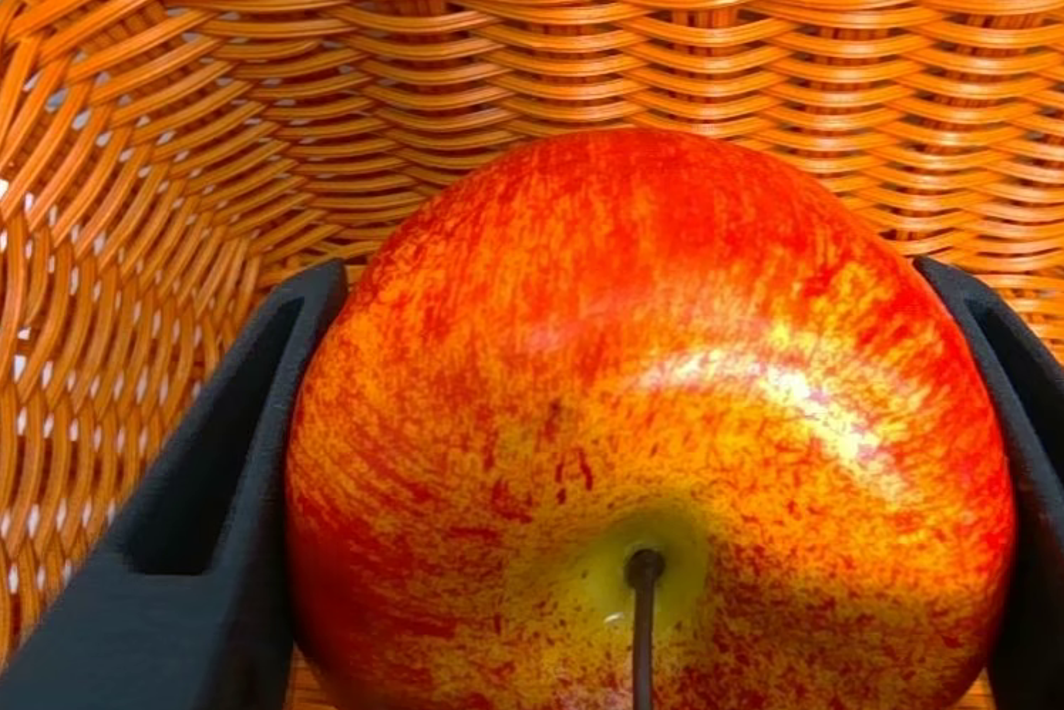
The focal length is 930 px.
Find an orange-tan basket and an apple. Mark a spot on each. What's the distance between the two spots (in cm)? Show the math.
Orange-tan basket: pixel (194, 51), depth ≈ 16.3 cm
Apple: pixel (642, 364), depth ≈ 7.4 cm
Difference in the image plane ≈ 8.7 cm
Depth difference = 16.3 - 7.4 = 8.9 cm
Distance = sqrt(difference in the image plane^2 + depth difference^2) = sqrt(8.7^2 + 8.9^2) = 12.4 cm
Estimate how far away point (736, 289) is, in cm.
7.7
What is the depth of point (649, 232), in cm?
8.0
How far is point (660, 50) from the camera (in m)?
0.161
